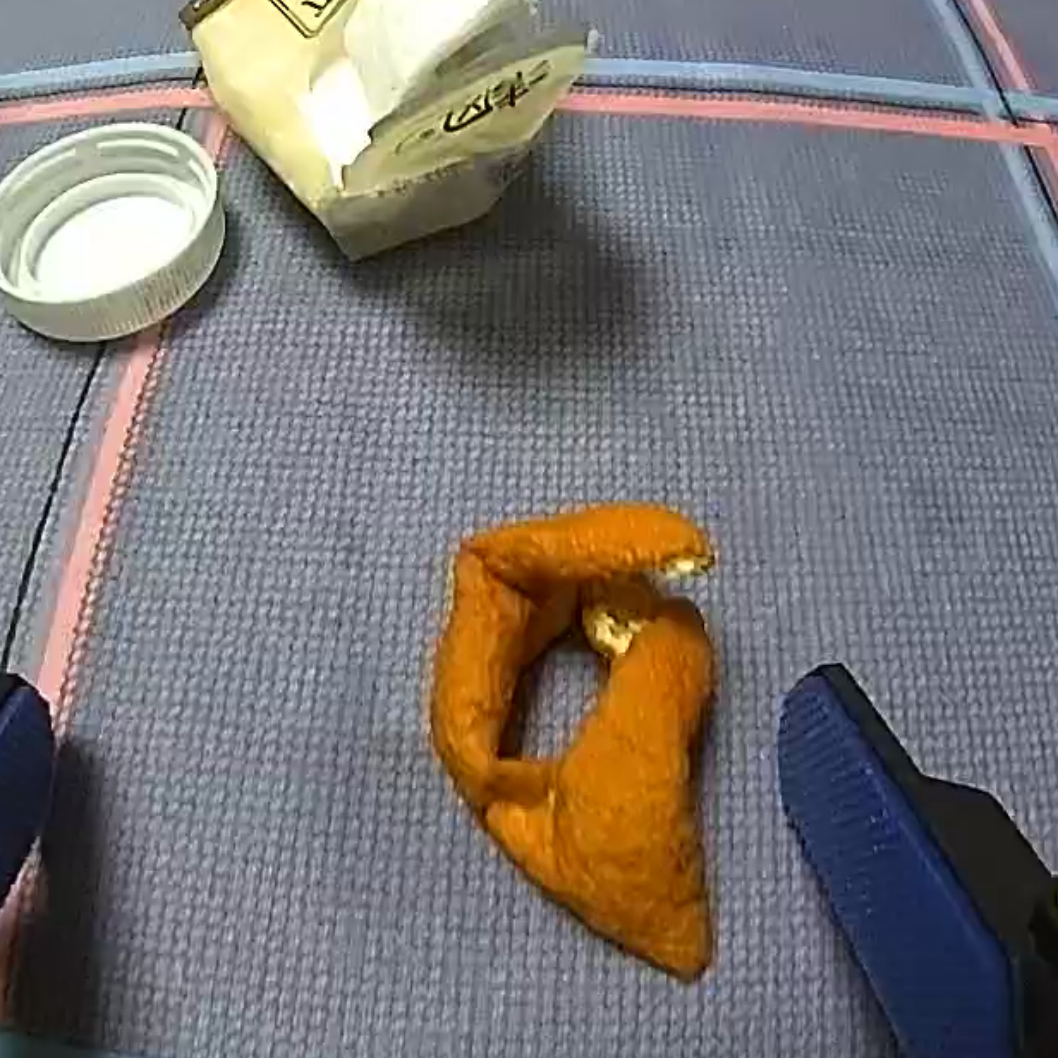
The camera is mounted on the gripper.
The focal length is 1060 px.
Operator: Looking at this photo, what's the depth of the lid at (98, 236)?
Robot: Depth: 0.163 m.
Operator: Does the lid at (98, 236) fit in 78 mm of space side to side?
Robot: yep
